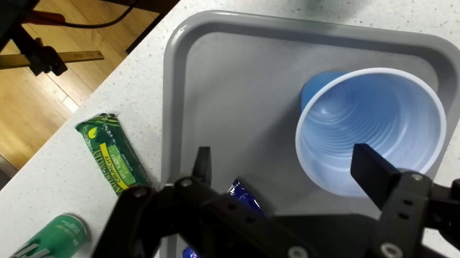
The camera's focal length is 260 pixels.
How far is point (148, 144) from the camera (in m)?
0.333
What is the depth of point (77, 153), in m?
0.351
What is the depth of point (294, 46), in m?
0.272
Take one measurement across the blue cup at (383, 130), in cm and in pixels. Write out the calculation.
Actual size ≈ 9.3 cm
Edge pixels: (295, 138), (445, 126)
Size in the image = sqrt((445 - 295)^2 + (138 - 126)^2) = 150 px
